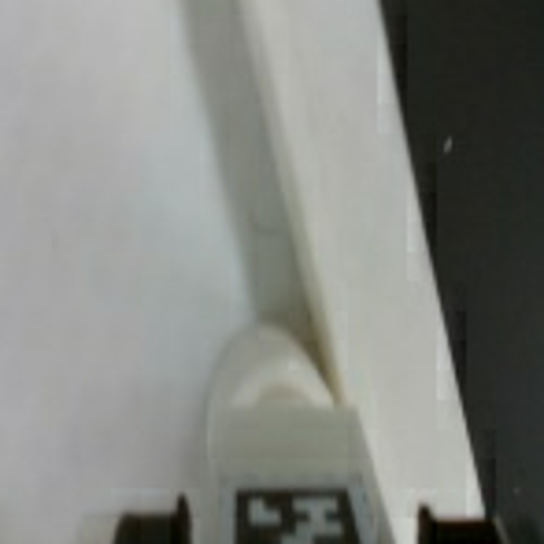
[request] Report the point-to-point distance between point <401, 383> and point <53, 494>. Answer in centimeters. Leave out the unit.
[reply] 9.2
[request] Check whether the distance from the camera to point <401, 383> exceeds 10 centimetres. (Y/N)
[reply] Y
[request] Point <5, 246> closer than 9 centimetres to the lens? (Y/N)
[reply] N
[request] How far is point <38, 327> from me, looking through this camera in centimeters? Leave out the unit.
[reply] 15.1
